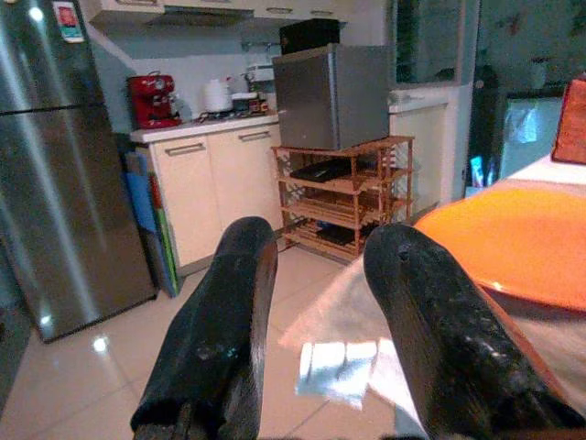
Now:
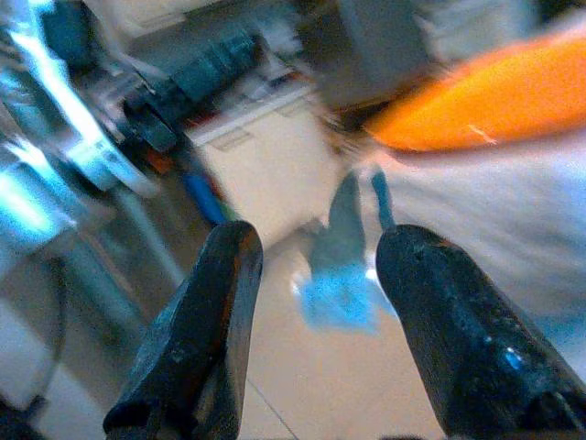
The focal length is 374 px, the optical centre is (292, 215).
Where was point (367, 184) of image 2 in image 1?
hidden
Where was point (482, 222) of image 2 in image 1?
hidden
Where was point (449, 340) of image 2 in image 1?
on the gripper
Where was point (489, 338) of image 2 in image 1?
on the gripper
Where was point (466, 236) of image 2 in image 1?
hidden
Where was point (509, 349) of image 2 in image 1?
on the gripper
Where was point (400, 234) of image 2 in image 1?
on the gripper
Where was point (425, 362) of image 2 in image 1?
on the gripper
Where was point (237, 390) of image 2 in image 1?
on the gripper
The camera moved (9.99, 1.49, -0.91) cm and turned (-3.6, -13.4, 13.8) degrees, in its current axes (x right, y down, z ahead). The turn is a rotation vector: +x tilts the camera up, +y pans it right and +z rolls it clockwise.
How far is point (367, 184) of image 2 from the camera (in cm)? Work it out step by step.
Match in image 1: hidden, so can't triangulate
Depth ≈ 31.6 cm
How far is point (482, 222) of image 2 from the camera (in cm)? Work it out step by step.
Match in image 1: hidden, so can't triangulate
Depth ≈ 22.8 cm
